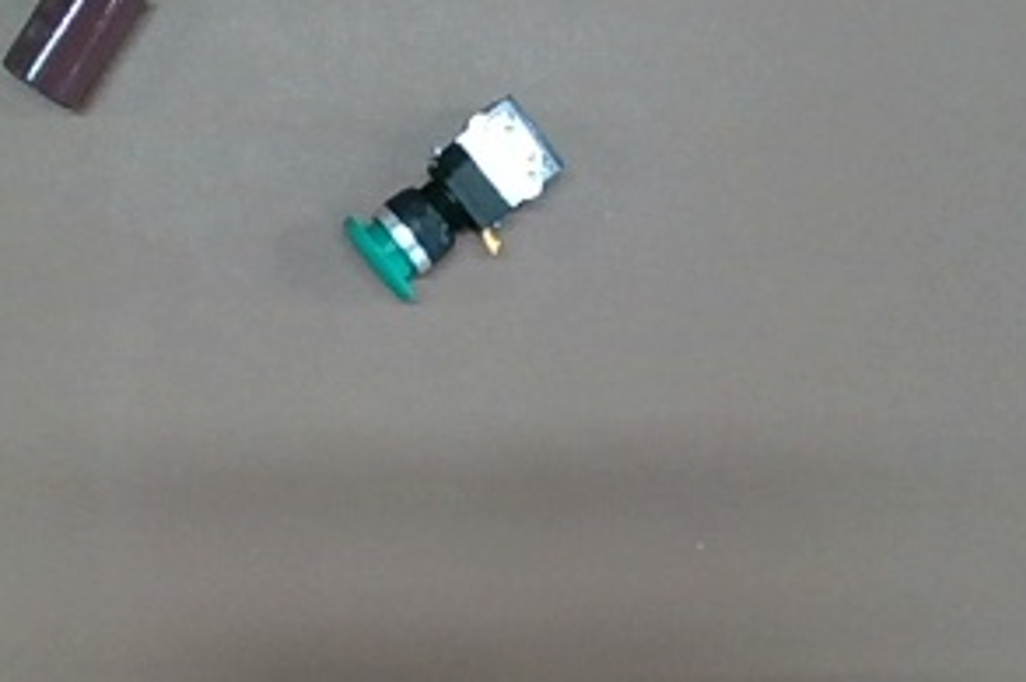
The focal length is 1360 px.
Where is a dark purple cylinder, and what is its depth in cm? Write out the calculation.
Position in the image: (78, 26)
Endpoints: (38, 2), (115, 51)
Size in pixels = √((115 − 38)² + (51 − 2)²) = 91 px
Actual size ≈ 3.1 cm
Distance from the camera = focal length × actual size / size in pixels = 1360 × 3.1 / 91 = 46.3 cm
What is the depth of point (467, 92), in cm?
51.3
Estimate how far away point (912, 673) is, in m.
0.549
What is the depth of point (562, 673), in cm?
54.9
